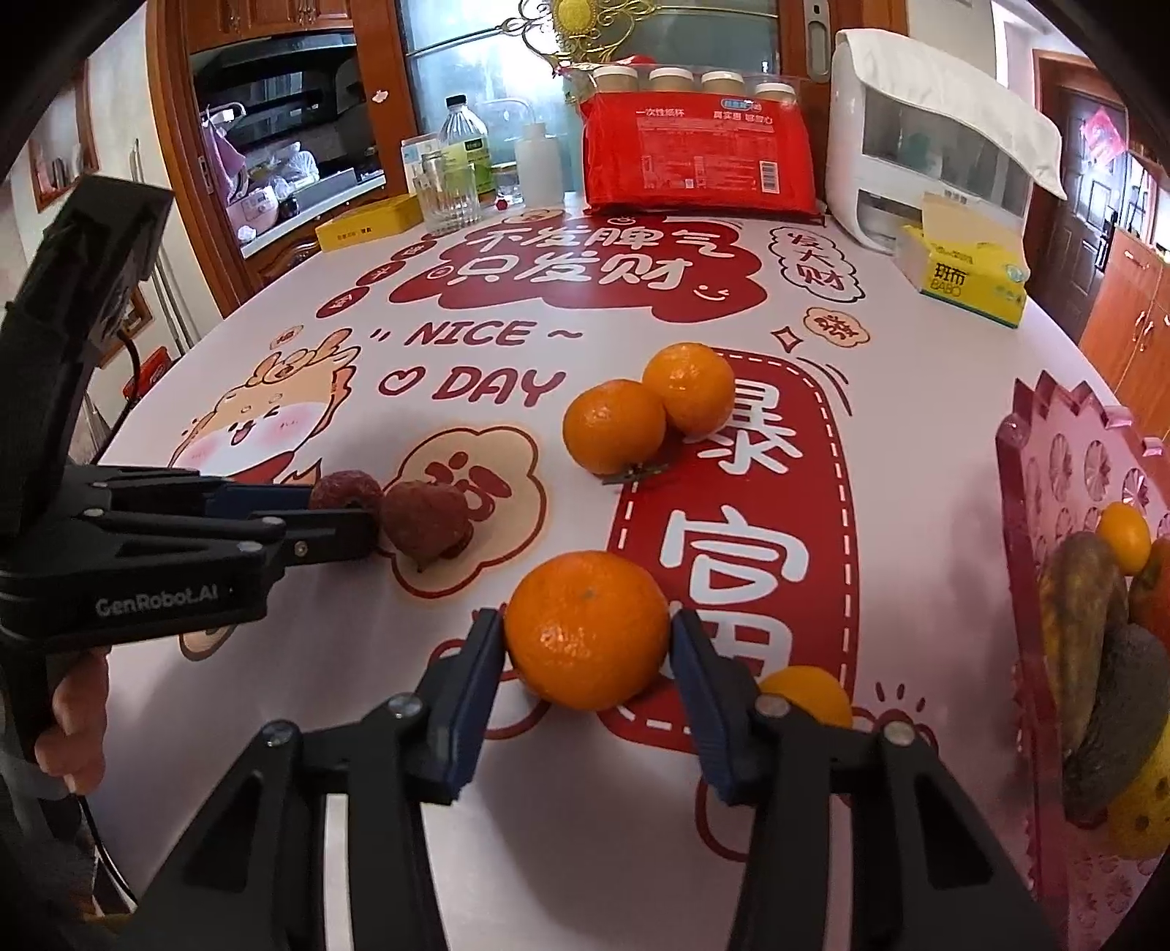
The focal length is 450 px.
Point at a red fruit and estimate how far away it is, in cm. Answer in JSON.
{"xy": [424, 519], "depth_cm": 14.7}
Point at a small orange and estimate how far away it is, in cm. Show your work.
Location: (586, 619)
Edges: (504, 630), (668, 630)
Apparent size = 668 - 504 = 164 px
Physical size ~ 4.2 cm
Distance from the camera = focal length * physical size / apparent size = 450 * 4.2 / 164 = 11.5 cm
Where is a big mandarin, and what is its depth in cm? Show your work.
Location: (615, 427)
Edges: (566, 449), (662, 405)
Apparent size = sqrt((662 - 566)**2 + (449 - 405)**2) = 106 px
Physical size ~ 4.0 cm
Distance from the camera = focal length * physical size / apparent size = 450 * 4.0 / 106 = 17.0 cm
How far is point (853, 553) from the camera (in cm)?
14.9
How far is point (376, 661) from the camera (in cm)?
13.8
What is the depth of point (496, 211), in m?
0.526
